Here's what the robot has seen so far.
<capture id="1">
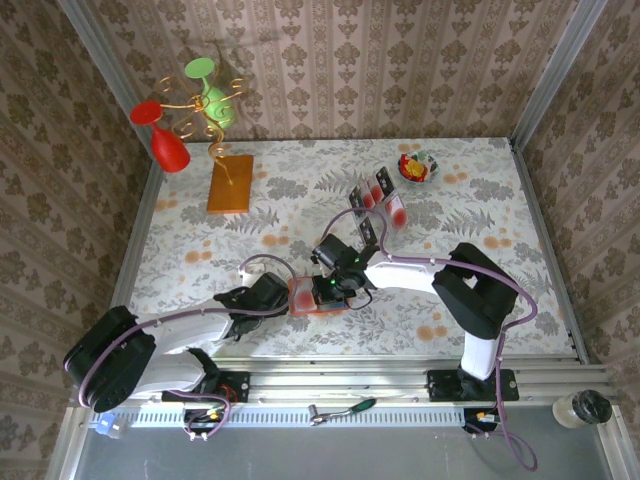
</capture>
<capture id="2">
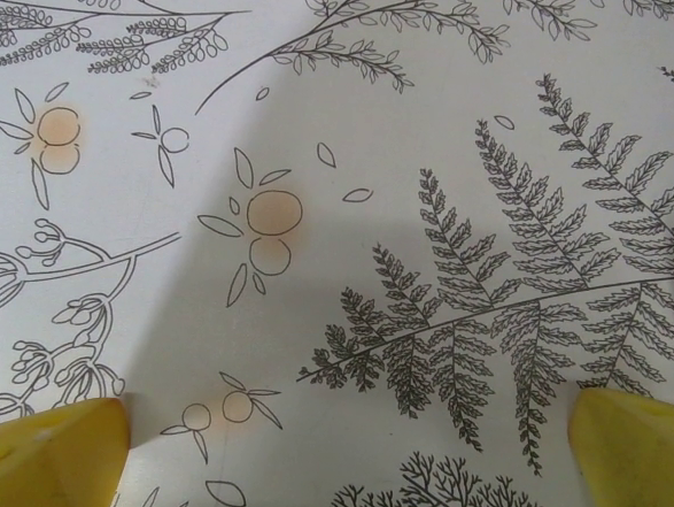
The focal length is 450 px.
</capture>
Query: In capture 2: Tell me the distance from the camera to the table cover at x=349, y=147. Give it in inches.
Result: I'd say 4.1 inches.
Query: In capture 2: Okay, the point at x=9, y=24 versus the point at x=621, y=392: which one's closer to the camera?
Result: Going with the point at x=621, y=392.
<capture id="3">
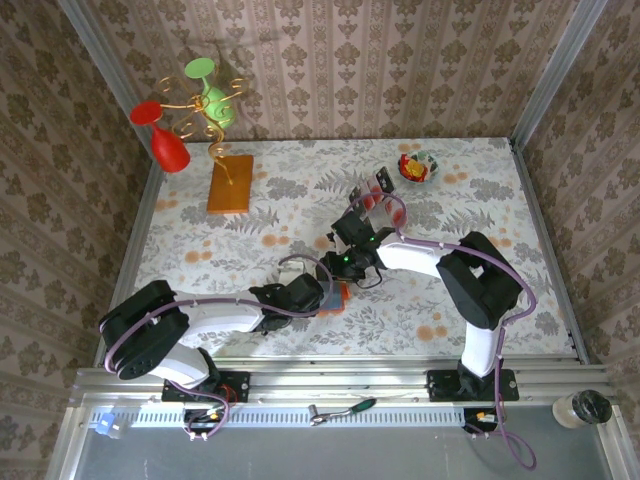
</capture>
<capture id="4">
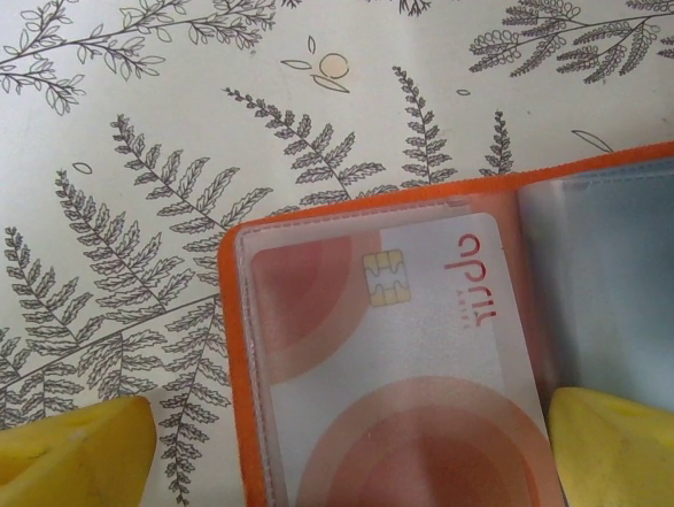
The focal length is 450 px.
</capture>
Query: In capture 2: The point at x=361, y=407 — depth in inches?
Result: I'd estimate 3.8 inches.
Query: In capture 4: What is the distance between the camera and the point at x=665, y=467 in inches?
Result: It's roughly 2.4 inches from the lens.
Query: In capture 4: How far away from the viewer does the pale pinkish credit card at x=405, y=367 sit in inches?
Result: Around 3.7 inches.
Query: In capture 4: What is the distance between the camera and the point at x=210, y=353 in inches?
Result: I'd estimate 4.1 inches.
